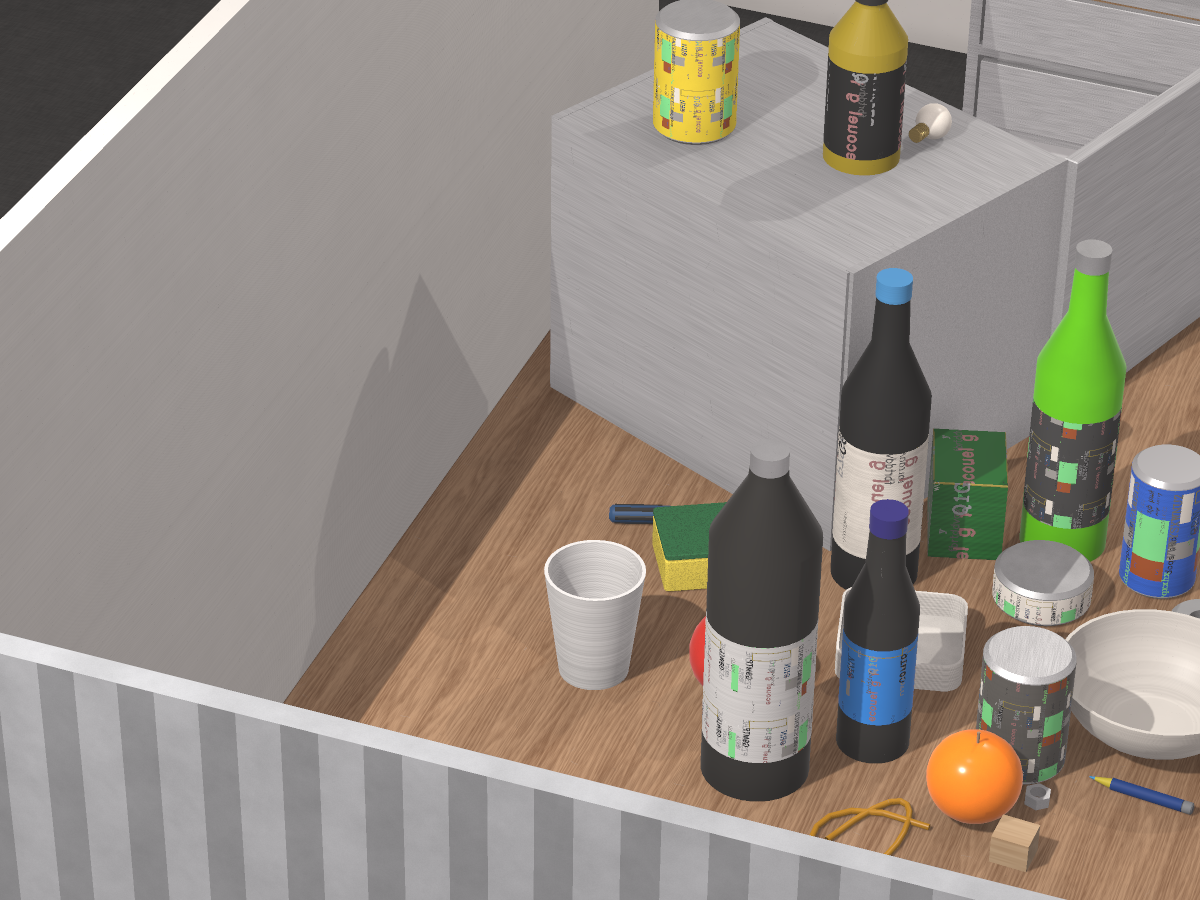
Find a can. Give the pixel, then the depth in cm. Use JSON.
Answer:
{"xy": [696, 71], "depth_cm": 301.9}

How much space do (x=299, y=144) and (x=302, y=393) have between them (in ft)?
0.761

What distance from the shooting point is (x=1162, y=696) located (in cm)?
288.6

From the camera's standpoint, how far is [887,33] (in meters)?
2.962

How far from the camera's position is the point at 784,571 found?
8.689ft

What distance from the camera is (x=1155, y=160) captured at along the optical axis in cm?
316.6

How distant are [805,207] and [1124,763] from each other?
548mm

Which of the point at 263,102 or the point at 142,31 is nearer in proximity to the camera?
the point at 263,102

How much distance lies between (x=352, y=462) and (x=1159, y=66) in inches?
65.53

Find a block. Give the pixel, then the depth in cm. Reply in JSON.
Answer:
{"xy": [1014, 843], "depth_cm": 270.0}

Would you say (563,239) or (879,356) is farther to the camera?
(563,239)

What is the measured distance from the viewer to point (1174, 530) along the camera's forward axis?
116.44 inches

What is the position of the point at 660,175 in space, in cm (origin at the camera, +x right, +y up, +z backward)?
(5.3, 23.8, -302.1)

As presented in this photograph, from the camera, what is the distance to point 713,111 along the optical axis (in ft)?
9.992

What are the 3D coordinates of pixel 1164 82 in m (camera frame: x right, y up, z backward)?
(0.709, 0.462, -4.370)

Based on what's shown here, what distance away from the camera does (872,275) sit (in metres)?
2.912

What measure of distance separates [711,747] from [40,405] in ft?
2.101

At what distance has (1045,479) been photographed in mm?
3001

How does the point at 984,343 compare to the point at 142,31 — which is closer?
the point at 984,343
